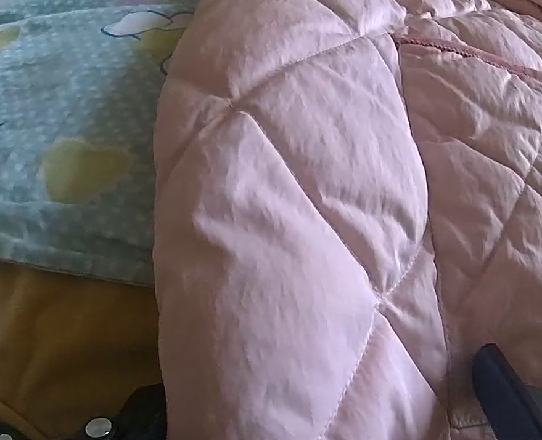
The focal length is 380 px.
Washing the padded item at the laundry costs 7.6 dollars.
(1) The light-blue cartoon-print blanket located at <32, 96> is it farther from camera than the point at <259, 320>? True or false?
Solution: True.
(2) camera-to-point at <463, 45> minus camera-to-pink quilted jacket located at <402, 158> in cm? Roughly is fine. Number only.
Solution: 5
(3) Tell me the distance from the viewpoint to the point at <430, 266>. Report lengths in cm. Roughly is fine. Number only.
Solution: 10
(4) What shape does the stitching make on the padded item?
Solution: The stitching lines cross to form diamond shapes.
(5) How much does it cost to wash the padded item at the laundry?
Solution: 7.6 dollars
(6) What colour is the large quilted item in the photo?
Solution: Light pink
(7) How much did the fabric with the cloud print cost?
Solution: The photo can't show what that fabric cost.
